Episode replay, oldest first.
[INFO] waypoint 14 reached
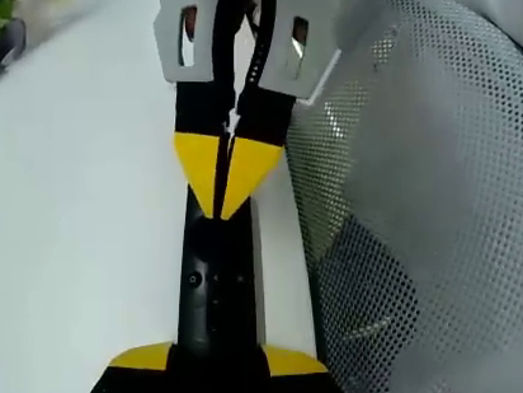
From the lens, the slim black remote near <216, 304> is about 12 cm away.
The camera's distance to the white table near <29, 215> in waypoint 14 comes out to 14 cm.
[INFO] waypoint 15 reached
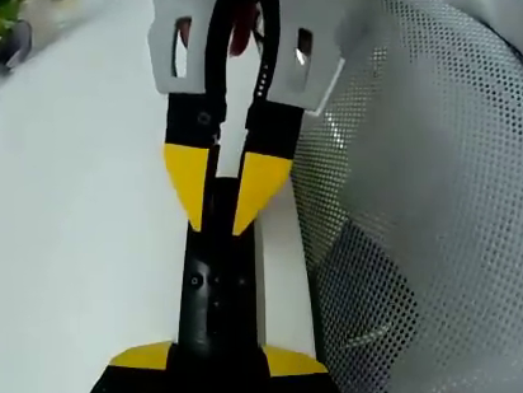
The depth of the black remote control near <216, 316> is 11 cm.
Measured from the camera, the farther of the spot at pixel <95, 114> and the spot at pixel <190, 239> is the spot at pixel <95, 114>.
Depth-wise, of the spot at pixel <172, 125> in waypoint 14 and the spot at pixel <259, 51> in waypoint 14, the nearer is the spot at pixel <259, 51> in waypoint 14.
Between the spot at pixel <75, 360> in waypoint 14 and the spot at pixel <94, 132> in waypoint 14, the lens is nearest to the spot at pixel <75, 360> in waypoint 14.
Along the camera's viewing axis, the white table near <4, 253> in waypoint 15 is 12 cm out.
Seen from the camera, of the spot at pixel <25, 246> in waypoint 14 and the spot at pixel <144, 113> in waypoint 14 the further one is the spot at pixel <144, 113> in waypoint 14.
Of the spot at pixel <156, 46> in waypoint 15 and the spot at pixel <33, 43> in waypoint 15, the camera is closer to the spot at pixel <156, 46> in waypoint 15.
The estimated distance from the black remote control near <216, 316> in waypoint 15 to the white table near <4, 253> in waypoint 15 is 16 cm.
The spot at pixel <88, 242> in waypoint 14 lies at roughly 14 cm from the camera.
